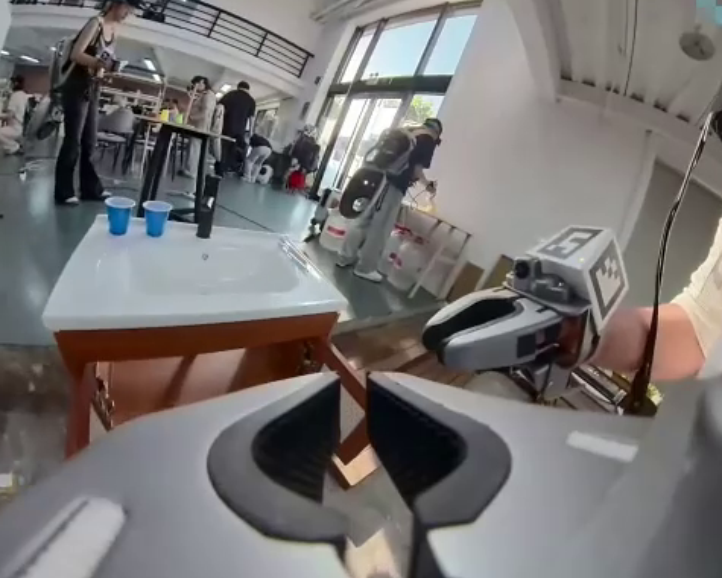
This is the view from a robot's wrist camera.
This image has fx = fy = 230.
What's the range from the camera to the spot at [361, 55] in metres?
About 3.49 meters
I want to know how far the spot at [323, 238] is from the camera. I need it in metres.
About 2.40 meters
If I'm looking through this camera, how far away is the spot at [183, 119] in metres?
About 1.16 meters
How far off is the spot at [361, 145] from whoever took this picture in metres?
About 3.66 meters
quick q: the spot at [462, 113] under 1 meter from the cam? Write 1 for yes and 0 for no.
0
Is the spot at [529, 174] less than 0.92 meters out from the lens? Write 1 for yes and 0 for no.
0
